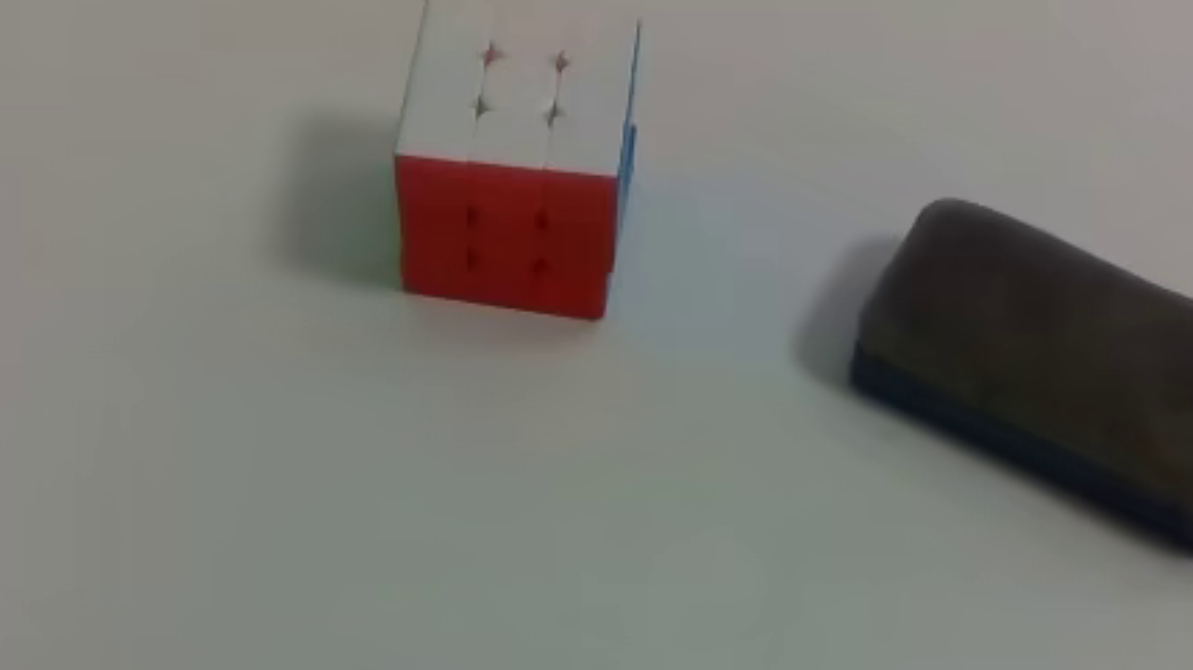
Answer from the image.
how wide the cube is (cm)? 5.7
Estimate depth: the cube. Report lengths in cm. 41.4
